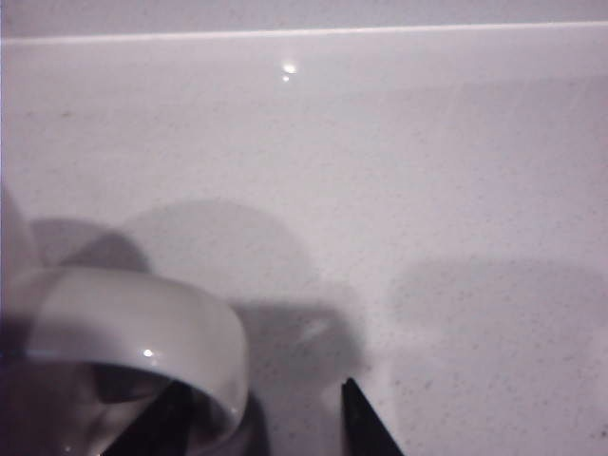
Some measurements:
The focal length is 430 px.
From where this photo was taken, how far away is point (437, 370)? I'd say 15.3 centimeters.
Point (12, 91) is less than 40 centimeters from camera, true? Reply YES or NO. YES
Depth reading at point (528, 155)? About 24.7 centimeters from the camera.
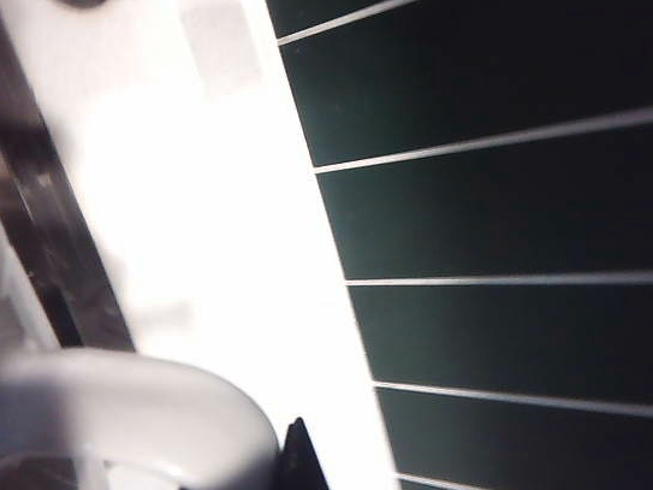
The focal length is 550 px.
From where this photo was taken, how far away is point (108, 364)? I'd say 8.7 centimeters.
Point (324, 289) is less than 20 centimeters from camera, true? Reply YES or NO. NO
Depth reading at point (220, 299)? About 34.6 centimeters from the camera.
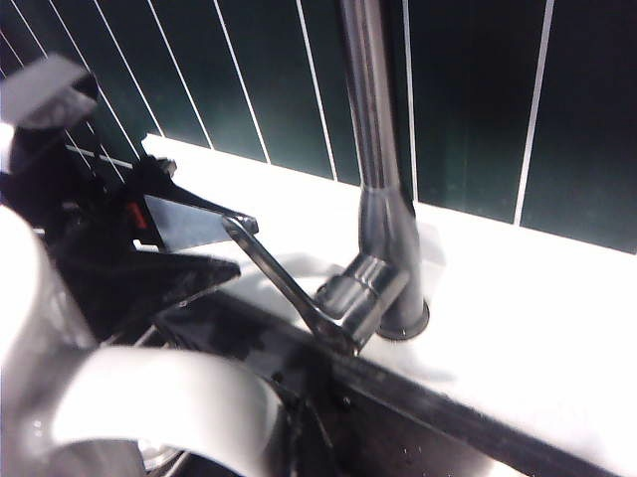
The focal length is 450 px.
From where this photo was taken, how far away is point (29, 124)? I'd say 20.2 centimeters.
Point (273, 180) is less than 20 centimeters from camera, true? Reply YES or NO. NO
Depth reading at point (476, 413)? About 30.0 centimeters from the camera.
